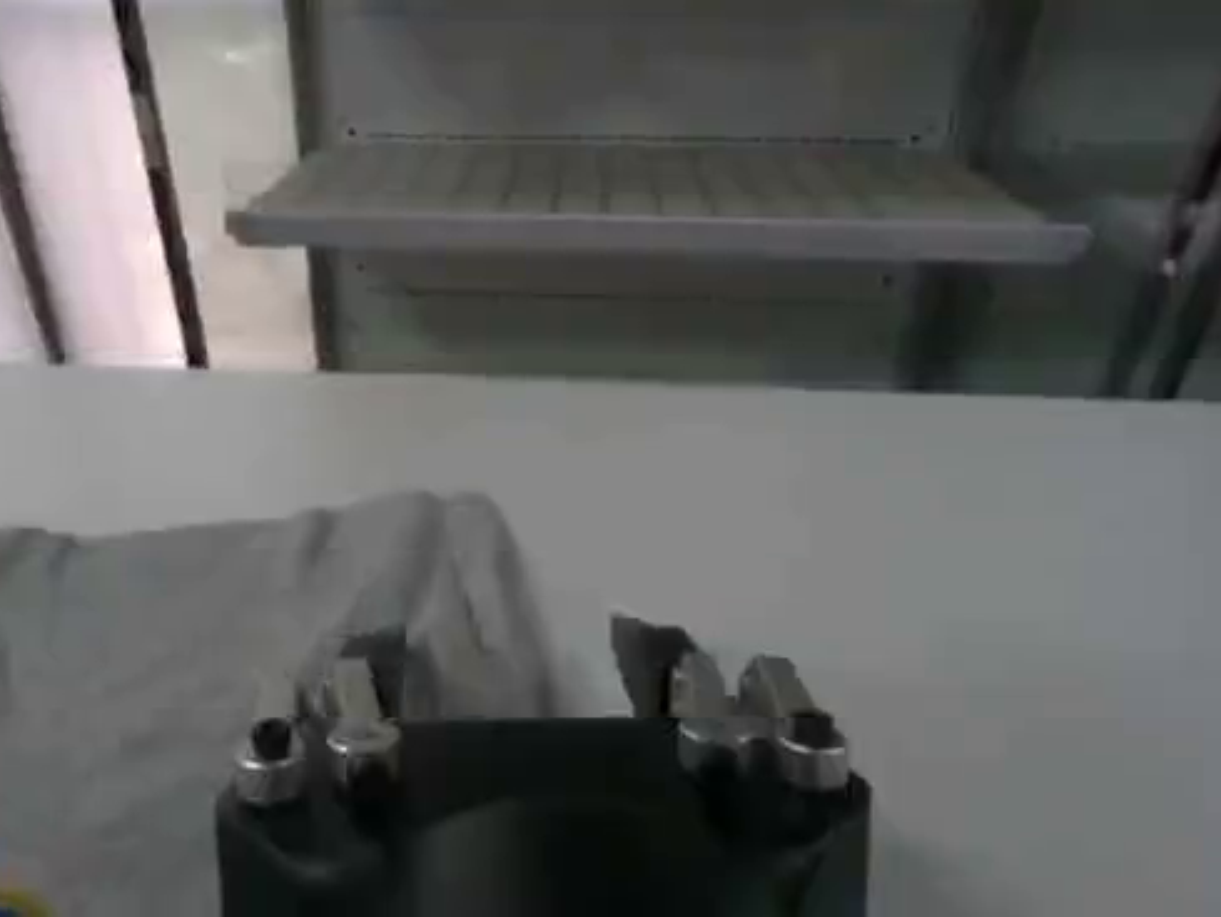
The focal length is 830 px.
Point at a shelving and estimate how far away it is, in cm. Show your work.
Position in the image: (816, 203)
Edge pixels: (270, 191), (1025, 206)
Size in the image = √((1025 - 270)² + (206 - 191)²) = 755 px
Actual size ≈ 85.9 cm
Depth = focal length × actual size / size in the image = 830 × 85.9 / 755 = 94.4 cm
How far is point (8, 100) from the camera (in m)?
1.508
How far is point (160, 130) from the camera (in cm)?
79.2
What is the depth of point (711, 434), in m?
0.349
